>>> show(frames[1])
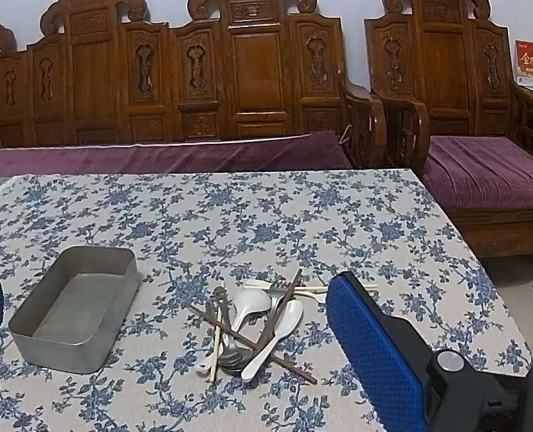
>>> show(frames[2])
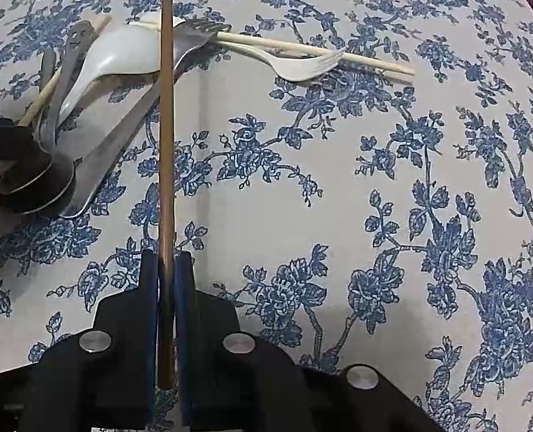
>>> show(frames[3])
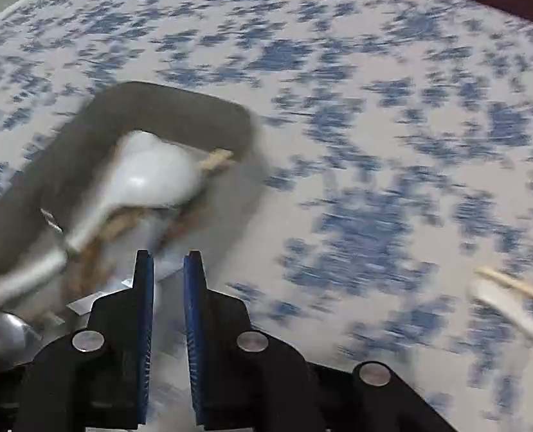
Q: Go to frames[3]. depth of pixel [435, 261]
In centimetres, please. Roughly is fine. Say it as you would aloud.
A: twenty-four centimetres
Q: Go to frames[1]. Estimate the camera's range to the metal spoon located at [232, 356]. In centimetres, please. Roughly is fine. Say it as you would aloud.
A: forty-five centimetres
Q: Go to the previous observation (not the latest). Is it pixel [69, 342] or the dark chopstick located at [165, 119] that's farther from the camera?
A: the dark chopstick located at [165, 119]
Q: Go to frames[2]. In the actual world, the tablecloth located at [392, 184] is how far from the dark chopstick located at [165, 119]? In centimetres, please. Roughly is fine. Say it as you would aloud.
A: twelve centimetres
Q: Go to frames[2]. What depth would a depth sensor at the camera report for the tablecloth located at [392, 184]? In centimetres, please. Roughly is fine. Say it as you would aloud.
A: twenty centimetres
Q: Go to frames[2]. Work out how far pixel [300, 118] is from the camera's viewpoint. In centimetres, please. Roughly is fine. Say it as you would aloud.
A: twenty-two centimetres
